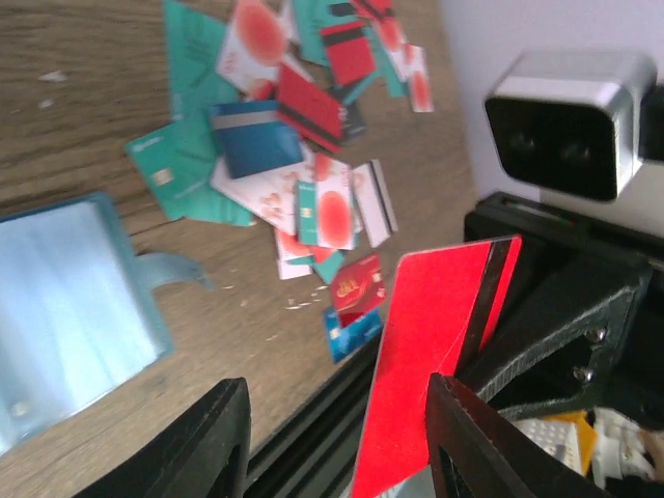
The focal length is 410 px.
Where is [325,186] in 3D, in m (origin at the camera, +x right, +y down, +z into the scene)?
(-0.010, -0.061, 0.374)

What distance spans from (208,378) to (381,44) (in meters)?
0.41

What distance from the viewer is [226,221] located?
295mm

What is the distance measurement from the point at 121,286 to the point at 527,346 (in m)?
0.20

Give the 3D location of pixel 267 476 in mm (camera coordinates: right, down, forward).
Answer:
(-54, 176, 317)

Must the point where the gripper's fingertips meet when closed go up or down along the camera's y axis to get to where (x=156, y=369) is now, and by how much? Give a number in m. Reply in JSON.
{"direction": "down", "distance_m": 0.038}

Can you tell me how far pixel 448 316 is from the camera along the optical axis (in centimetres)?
11.8

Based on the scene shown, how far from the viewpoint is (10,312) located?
0.600 ft

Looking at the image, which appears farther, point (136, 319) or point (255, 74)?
point (255, 74)

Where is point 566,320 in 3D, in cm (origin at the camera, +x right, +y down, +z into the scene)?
(7.4, 2.2, 12.9)

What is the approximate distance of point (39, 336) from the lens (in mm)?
190

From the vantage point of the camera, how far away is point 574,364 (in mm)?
150

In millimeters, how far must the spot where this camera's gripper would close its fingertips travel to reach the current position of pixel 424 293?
35

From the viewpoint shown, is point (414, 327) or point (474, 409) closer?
point (474, 409)

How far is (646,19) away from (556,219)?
55.5cm

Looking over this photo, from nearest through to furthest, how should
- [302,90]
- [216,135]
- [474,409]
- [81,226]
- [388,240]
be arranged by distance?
[474,409] → [81,226] → [216,135] → [302,90] → [388,240]

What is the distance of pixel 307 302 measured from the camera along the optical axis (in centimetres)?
35.6

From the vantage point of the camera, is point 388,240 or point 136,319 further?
point 388,240

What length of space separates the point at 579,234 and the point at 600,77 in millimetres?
63

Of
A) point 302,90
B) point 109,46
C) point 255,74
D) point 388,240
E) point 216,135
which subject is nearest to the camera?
point 109,46

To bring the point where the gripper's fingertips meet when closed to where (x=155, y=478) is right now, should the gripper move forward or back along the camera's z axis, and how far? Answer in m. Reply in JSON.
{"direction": "back", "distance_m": 0.042}

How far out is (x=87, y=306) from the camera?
0.21 meters

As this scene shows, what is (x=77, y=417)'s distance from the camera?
21.5 centimetres

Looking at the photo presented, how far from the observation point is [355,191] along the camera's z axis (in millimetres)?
417

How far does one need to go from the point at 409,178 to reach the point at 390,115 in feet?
0.26

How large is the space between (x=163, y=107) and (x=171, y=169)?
0.04 metres

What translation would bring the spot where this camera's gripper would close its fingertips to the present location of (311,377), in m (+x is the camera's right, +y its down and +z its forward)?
(-0.022, 0.074, 0.259)
